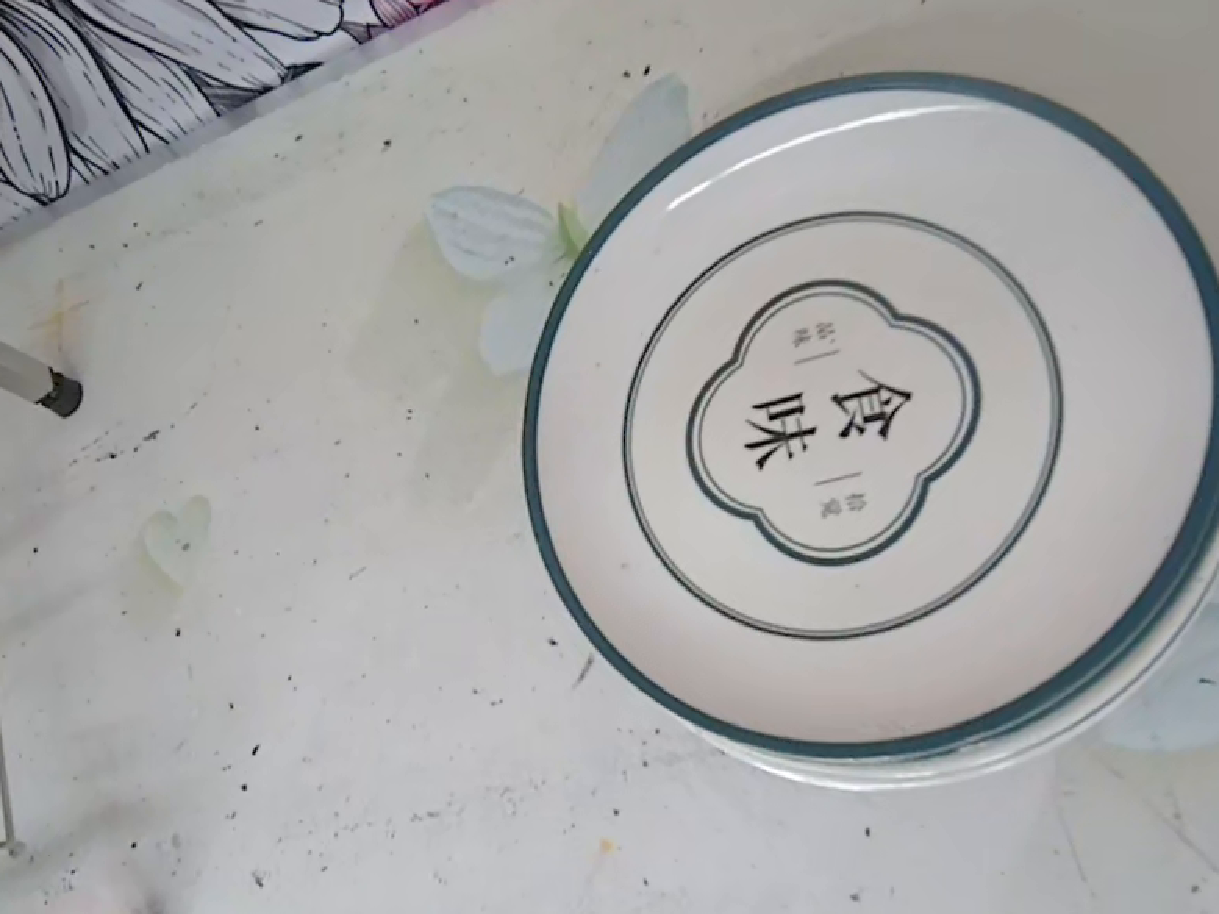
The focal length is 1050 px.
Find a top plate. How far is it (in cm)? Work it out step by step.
Pixel: (886, 389)
Edges: (774, 101), (986, 737)
Apparent span = √((986 - 774)² + (737 - 101)²) = 670 px
Real span ≈ 18.3 cm
Distance = focal length · real span / apparent span = 1050 · 18.3 / 670 = 28.7 cm
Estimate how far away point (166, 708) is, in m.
0.396
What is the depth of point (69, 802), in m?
0.404
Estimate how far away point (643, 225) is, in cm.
32.5
